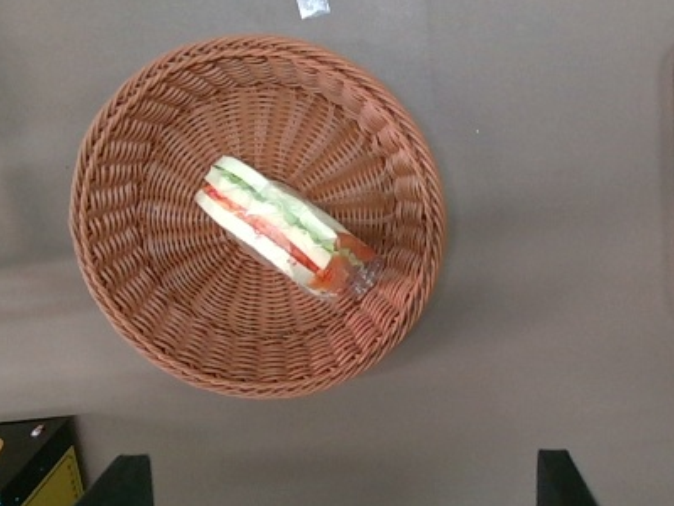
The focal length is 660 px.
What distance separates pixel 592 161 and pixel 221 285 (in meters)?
0.34

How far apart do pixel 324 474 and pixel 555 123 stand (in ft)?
1.27

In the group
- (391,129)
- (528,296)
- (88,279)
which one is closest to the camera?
(391,129)

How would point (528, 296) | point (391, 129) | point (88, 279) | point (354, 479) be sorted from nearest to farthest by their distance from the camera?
point (391, 129) → point (88, 279) → point (528, 296) → point (354, 479)

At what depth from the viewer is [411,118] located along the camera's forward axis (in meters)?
0.55

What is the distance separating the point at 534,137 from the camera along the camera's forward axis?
544 millimetres

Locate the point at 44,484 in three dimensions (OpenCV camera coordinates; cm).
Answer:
(-23.9, 19.0, 56.5)

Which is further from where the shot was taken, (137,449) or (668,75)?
(137,449)

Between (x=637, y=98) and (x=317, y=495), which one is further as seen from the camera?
(x=317, y=495)

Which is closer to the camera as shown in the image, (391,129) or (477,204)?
(391,129)

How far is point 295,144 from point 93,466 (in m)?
0.36

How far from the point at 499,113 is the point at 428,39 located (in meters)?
0.09

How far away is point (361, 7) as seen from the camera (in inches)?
20.82

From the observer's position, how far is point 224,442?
24.76 inches

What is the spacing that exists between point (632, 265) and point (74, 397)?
0.52 metres

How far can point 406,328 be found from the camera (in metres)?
0.53

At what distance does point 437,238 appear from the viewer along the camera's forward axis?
513mm

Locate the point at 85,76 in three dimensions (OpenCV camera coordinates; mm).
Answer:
(-210, -148, 557)

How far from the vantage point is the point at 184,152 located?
0.55 metres

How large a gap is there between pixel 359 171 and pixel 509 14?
0.18 metres

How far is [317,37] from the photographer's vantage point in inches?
21.15

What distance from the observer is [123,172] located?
54.6cm

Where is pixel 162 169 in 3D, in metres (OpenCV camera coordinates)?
(-0.145, -0.071, 0.559)
